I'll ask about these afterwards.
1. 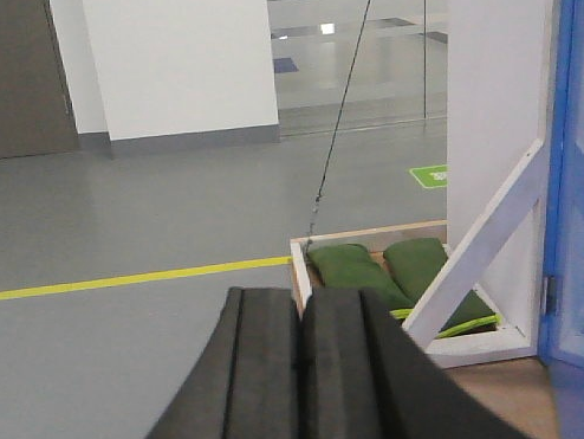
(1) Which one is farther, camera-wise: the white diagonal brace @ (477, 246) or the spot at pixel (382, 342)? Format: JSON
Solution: {"value": "white diagonal brace @ (477, 246)"}
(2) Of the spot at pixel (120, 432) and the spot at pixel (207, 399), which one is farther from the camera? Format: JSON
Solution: {"value": "spot at pixel (120, 432)"}
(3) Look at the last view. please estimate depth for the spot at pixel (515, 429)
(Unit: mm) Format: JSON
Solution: {"value_mm": 84}
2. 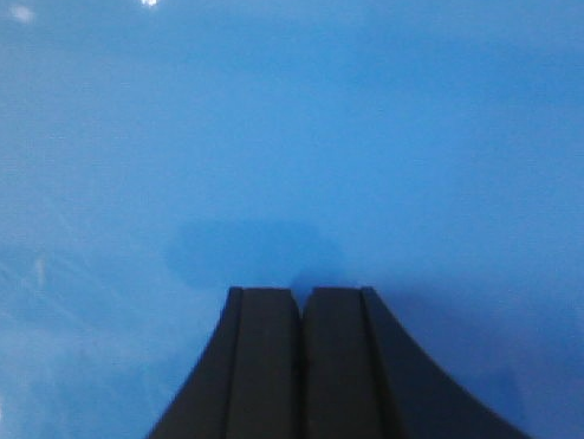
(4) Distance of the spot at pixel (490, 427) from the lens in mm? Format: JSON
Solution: {"value_mm": 72}
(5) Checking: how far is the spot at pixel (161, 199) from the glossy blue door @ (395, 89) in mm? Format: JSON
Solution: {"value_mm": 62}
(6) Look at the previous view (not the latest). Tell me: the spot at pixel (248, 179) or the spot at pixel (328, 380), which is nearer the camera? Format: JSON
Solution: {"value": "spot at pixel (328, 380)"}
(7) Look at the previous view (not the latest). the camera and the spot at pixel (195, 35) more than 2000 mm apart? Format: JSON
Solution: {"value": true}
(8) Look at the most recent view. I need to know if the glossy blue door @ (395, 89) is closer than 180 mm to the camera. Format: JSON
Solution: {"value": true}
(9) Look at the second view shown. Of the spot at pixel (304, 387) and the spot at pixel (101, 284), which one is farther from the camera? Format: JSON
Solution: {"value": "spot at pixel (101, 284)"}
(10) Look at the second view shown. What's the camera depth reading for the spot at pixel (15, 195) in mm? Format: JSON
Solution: {"value_mm": 136}
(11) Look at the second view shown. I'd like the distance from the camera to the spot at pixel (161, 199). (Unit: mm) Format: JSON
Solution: {"value_mm": 135}
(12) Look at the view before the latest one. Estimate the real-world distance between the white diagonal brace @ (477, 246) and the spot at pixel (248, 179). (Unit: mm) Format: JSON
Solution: {"value_mm": 1661}
